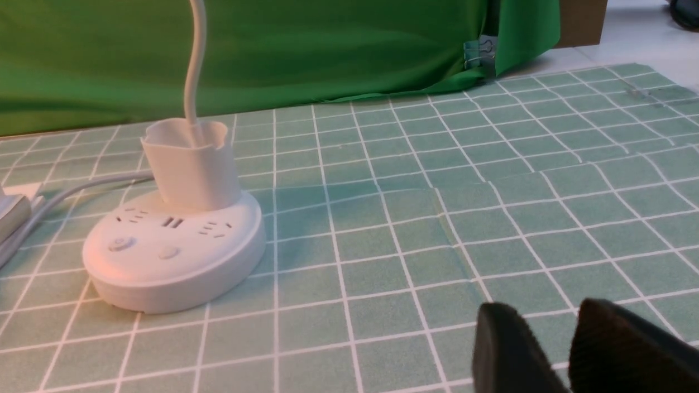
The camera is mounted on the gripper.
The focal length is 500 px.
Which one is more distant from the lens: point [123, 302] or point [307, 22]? Point [307, 22]
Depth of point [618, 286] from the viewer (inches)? ~13.5 inches
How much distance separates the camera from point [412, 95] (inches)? ~25.0 inches
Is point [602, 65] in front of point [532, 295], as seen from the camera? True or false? False
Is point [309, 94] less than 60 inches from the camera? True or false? True
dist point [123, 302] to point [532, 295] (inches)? ~11.0 inches
